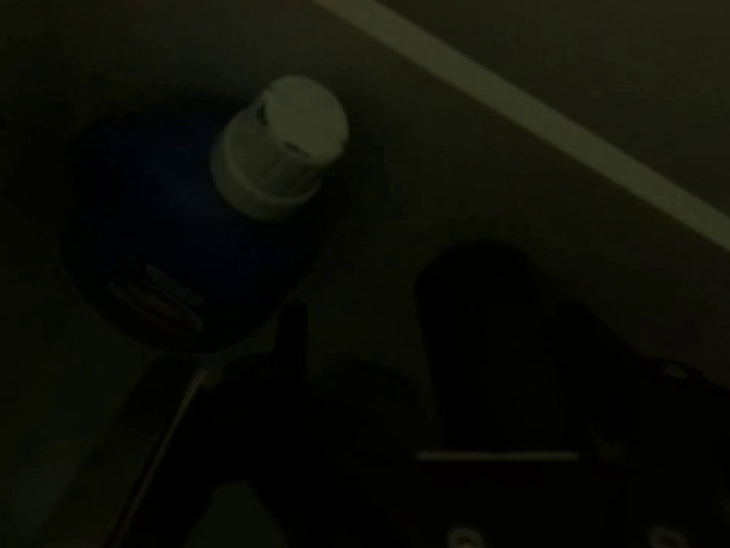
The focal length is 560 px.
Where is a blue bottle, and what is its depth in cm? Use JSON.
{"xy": [191, 240], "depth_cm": 13.7}
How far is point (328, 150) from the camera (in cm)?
12.1
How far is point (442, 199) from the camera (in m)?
0.15
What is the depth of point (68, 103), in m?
0.17
